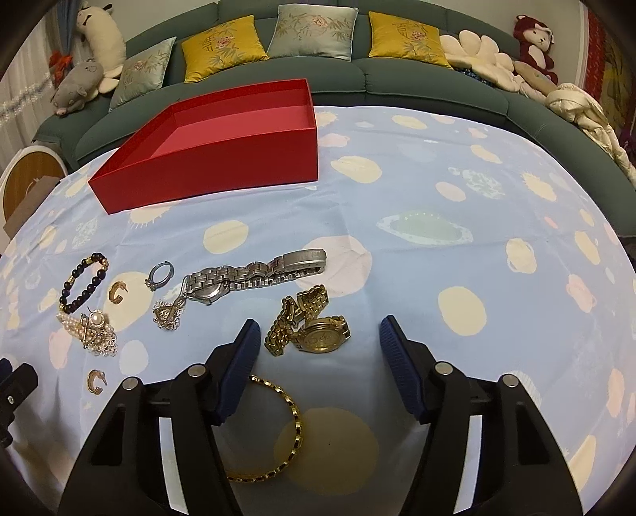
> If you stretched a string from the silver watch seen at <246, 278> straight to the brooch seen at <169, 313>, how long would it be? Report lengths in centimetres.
5.6 centimetres or so.
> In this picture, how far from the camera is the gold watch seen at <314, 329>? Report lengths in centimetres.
About 11.1 centimetres.
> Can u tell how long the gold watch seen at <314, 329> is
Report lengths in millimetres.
It's 29 millimetres long.
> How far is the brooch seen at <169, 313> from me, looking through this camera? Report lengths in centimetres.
I'd estimate 12.9 centimetres.
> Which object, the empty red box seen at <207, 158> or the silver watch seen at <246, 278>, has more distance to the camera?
The empty red box lies farther out.
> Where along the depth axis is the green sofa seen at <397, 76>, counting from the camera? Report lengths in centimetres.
It's 68.9 centimetres away.
